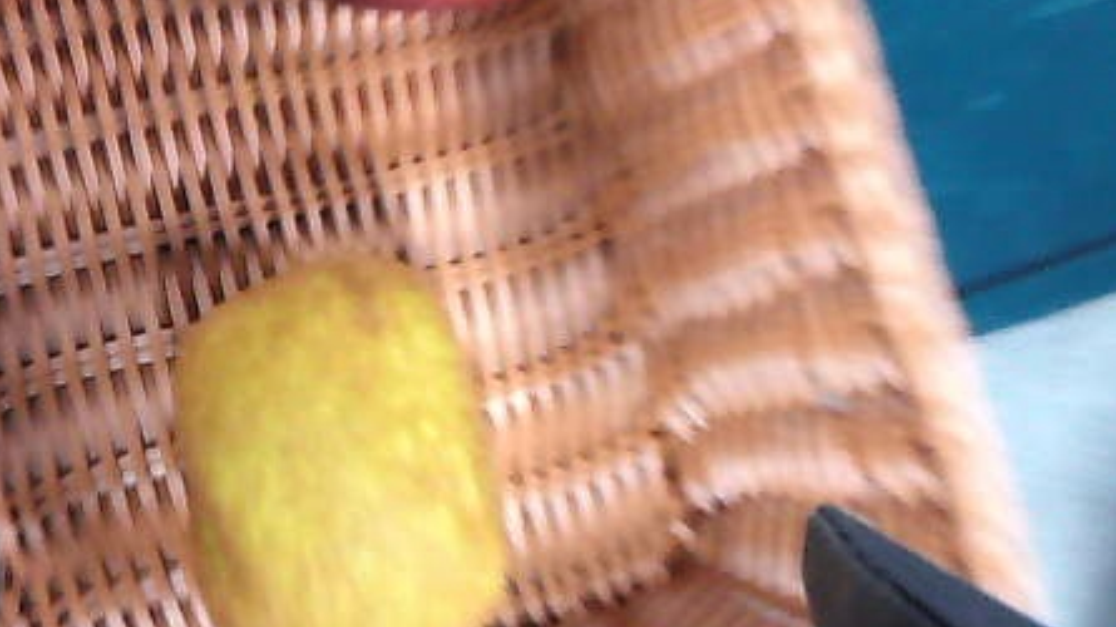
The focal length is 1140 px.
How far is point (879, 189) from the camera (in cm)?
18.8
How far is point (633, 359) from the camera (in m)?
0.235
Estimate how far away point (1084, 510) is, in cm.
25.5
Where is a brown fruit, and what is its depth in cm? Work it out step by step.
Pixel: (332, 467)
Endpoints: (187, 497), (492, 454)
Span in the image = √((492 − 187)² + (497 − 454)²) = 308 px
Real span ≈ 4.9 cm
Depth = focal length × real span ÷ span in the image = 1140 × 4.9 ÷ 308 = 18.1 cm
